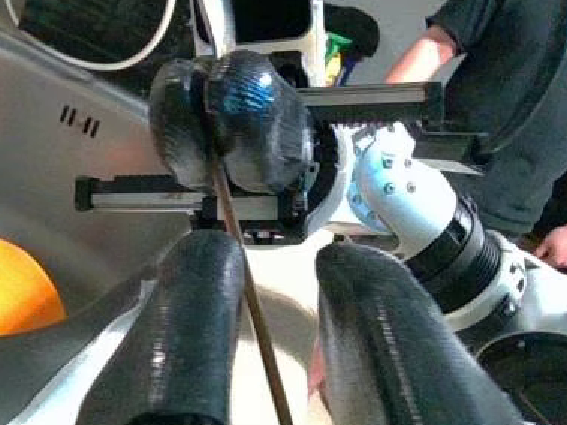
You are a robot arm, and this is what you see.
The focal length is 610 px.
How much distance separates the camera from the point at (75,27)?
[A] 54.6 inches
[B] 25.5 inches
B
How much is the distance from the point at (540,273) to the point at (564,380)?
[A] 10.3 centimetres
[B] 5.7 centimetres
B
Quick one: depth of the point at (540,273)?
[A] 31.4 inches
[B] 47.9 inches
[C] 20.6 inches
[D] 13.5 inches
D
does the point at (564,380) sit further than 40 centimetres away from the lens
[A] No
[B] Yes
A
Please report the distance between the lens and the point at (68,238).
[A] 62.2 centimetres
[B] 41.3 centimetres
A
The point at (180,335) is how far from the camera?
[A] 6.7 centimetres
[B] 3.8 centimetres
A
